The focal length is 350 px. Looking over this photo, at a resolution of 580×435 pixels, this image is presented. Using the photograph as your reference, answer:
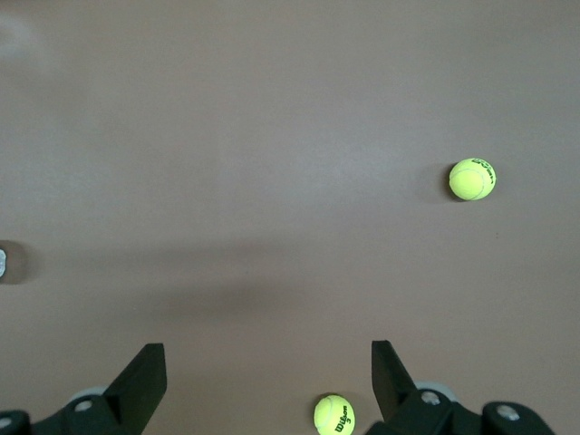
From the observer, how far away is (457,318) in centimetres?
60.7

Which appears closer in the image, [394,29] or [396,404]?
[396,404]

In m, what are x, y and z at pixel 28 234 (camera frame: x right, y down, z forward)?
(-0.454, 0.026, 0.598)

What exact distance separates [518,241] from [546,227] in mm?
51

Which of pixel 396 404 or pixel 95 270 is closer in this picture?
pixel 396 404

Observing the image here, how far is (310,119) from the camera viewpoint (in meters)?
0.583

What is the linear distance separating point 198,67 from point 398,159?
36.4cm

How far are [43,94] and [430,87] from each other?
25.34 inches

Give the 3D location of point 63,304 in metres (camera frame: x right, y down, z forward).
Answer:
(-0.399, 0.151, 0.608)

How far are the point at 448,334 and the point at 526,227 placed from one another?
0.747ft

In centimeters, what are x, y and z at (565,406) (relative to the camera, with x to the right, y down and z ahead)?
(48.4, 33.1, 61.6)

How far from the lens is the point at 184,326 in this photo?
610 mm

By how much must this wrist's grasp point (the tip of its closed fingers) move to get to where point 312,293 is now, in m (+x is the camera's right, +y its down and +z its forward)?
(0.046, 0.068, 0.441)

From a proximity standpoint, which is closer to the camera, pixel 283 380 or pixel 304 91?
pixel 304 91

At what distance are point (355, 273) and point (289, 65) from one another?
365 mm

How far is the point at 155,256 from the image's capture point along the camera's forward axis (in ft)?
1.972

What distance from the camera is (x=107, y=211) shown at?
0.595 metres

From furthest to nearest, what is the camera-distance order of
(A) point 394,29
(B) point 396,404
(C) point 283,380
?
(C) point 283,380, (A) point 394,29, (B) point 396,404

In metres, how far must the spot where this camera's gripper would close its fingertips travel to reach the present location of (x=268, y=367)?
0.495

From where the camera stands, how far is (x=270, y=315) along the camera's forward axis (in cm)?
60.8

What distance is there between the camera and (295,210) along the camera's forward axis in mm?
594

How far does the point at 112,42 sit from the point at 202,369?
22.70 inches

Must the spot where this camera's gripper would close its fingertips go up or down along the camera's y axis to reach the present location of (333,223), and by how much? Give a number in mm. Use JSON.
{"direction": "up", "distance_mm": 52}

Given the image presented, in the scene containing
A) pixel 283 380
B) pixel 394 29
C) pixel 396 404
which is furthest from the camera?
pixel 283 380

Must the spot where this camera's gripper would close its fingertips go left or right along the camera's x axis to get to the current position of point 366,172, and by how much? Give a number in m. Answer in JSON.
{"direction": "right", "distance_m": 0.136}

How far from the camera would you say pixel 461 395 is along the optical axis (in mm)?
617

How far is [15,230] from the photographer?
1.962 ft
